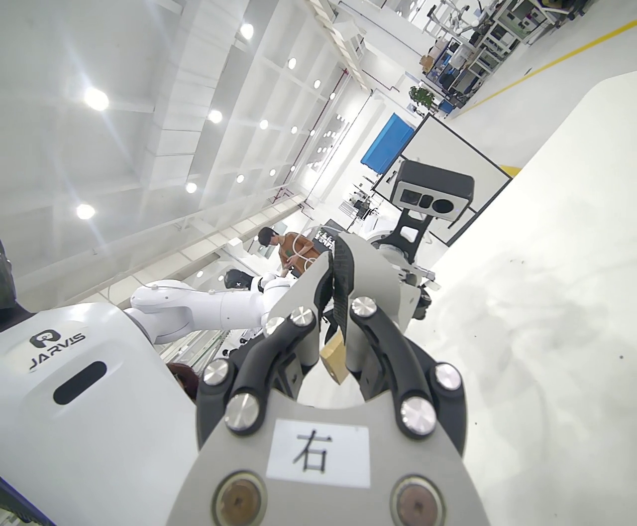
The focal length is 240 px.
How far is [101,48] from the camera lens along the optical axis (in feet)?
6.94

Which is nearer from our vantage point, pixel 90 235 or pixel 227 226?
pixel 90 235

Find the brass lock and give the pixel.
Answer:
[335,361]

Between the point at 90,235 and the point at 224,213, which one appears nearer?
the point at 90,235

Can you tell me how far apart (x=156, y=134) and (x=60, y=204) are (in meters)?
1.43

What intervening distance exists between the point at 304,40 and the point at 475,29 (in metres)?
3.08

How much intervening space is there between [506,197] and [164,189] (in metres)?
4.43

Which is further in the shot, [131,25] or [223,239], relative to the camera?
[223,239]

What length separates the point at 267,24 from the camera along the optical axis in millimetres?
3355

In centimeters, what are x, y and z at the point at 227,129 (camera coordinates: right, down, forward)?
(-153.3, -204.5, 402.4)

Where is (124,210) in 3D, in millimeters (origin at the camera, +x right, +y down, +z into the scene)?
(-2827, -552, 3378)

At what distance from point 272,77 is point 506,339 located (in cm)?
509.6

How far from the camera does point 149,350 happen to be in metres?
0.40

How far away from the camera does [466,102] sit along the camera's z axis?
4.99 meters

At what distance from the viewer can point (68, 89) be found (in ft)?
6.87

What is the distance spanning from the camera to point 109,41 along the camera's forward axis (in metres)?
2.13

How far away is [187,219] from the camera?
461.5cm

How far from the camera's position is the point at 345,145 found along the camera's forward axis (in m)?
6.08
